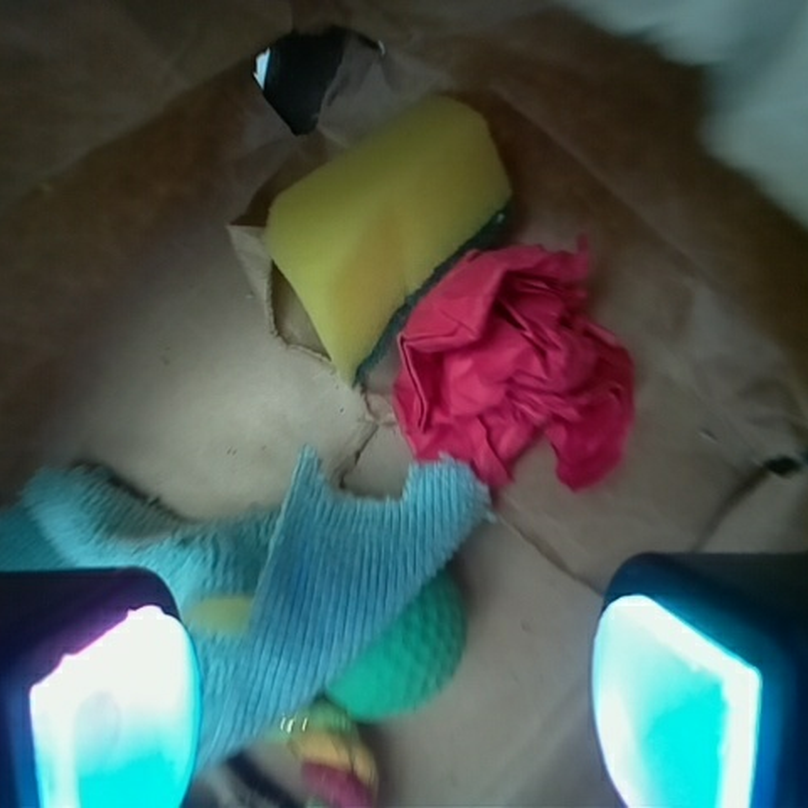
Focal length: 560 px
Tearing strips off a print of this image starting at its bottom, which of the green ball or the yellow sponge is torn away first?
The green ball.
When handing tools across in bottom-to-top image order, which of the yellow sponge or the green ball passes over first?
The green ball.
